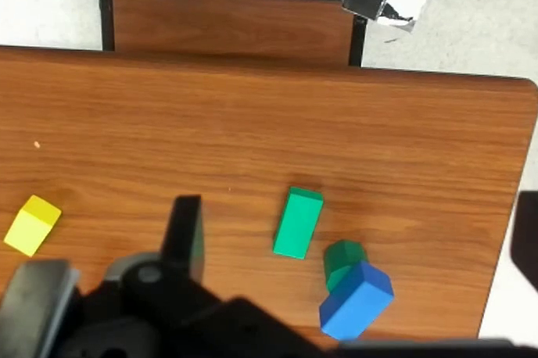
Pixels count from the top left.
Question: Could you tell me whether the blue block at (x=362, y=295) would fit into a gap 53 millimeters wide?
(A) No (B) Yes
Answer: (B) Yes

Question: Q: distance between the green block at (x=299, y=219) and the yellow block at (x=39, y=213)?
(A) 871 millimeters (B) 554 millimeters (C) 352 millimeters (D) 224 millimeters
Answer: (D) 224 millimeters

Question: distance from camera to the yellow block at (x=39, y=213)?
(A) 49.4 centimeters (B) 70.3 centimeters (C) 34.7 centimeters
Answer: (A) 49.4 centimeters

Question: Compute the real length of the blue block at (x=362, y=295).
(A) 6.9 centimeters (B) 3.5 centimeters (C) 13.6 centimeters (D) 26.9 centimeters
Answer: (A) 6.9 centimeters

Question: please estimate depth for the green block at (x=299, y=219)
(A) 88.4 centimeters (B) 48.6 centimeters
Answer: (B) 48.6 centimeters

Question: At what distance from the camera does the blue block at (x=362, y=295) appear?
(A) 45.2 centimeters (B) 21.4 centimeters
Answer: (A) 45.2 centimeters

